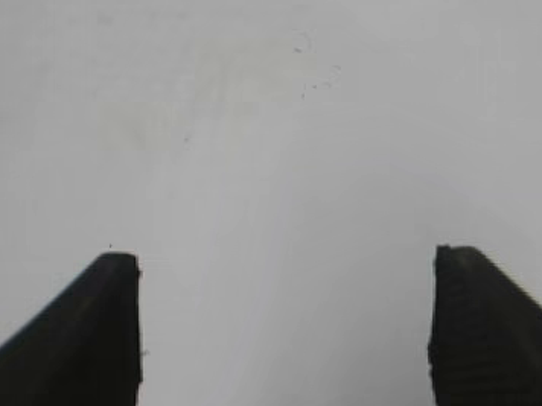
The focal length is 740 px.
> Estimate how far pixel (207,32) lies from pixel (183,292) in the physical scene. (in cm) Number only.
18.5
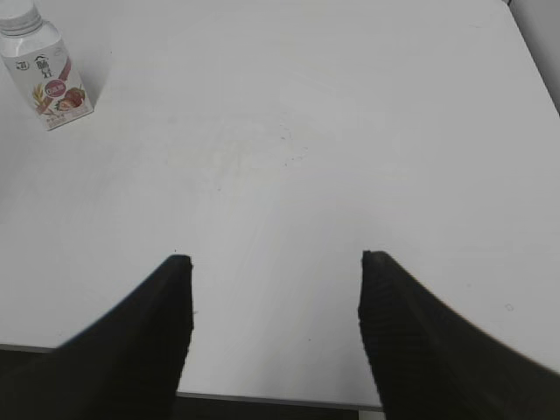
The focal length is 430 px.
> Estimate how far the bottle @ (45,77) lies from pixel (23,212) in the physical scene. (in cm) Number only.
12.8
